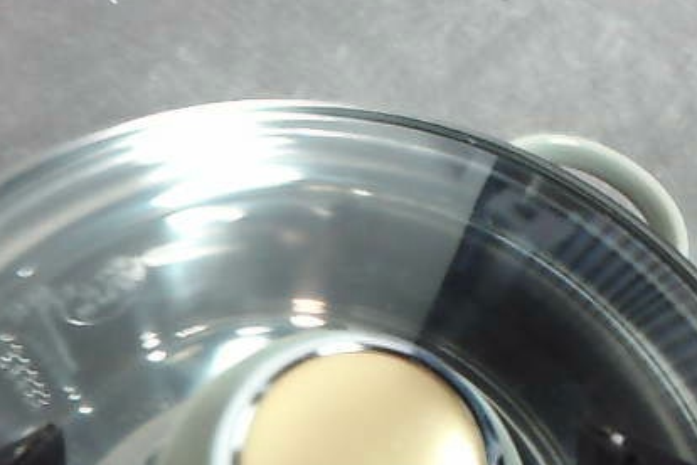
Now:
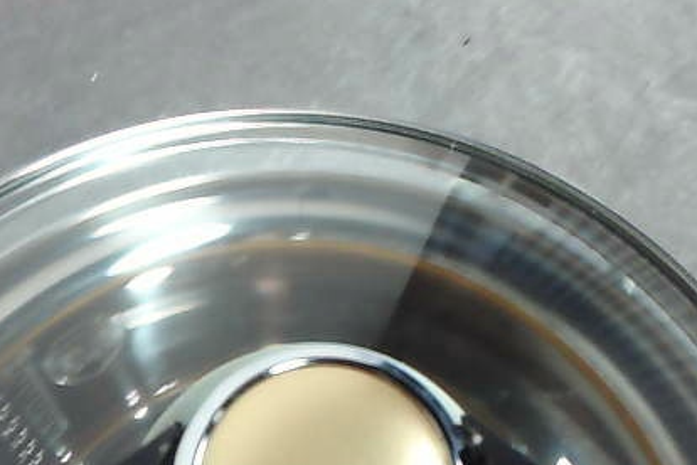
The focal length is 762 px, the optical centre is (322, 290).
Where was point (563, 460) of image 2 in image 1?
hidden
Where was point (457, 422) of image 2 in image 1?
moved
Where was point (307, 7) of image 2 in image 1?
out of view
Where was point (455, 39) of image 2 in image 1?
out of view
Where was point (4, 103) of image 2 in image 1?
[16, 20]
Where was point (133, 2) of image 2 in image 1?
out of view
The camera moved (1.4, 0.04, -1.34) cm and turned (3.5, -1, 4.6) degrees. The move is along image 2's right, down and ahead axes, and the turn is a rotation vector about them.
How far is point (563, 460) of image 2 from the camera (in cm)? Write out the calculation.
In image 1: hidden, so can't triangulate
Depth by eye ≈ 20.0 cm
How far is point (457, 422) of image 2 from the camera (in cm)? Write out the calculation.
In image 1: it moved, so can't triangulate
Depth by eye ≈ 12.4 cm
